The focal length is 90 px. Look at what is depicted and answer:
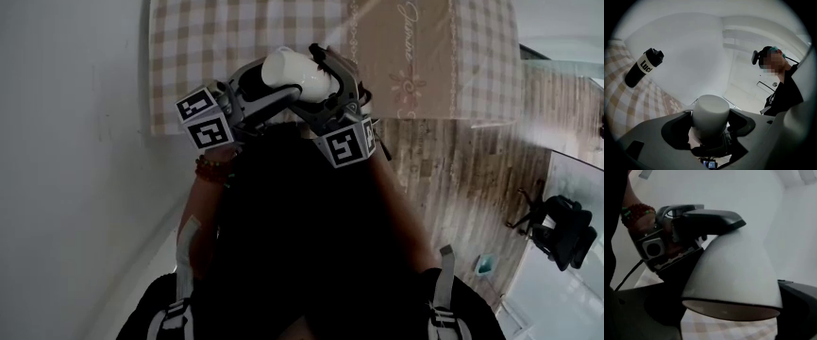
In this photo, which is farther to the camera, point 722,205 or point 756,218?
point 756,218

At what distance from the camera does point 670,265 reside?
0.464 feet

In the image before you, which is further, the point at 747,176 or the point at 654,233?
the point at 747,176

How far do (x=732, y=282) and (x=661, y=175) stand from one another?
1.967ft

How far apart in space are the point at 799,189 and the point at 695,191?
926 millimetres

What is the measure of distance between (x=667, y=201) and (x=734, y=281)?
0.521 metres

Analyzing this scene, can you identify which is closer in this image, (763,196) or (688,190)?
(688,190)

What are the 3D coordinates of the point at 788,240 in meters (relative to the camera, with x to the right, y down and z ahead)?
(0.535, -0.078, 0.453)

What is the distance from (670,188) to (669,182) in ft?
0.116

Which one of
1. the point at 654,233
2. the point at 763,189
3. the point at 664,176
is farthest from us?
the point at 763,189

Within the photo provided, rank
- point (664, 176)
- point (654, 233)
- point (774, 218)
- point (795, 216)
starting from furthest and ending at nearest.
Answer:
1. point (774, 218)
2. point (795, 216)
3. point (664, 176)
4. point (654, 233)

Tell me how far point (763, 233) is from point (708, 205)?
19.41 inches

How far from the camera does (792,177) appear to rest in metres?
0.387

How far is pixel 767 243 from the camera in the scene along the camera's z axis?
24.11 inches

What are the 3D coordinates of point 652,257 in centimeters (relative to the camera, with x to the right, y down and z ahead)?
(-8.6, 0.6, 12.4)

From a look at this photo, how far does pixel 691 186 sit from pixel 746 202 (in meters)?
0.377

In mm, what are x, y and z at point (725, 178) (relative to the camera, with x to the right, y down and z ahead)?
(71, -481, 422)

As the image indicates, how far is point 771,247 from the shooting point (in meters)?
0.570

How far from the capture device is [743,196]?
0.489 m

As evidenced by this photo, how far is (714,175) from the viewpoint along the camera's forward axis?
1.318 feet

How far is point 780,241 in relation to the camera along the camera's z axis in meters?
0.507

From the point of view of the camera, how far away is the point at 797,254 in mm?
378

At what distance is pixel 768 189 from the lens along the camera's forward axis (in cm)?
50.7
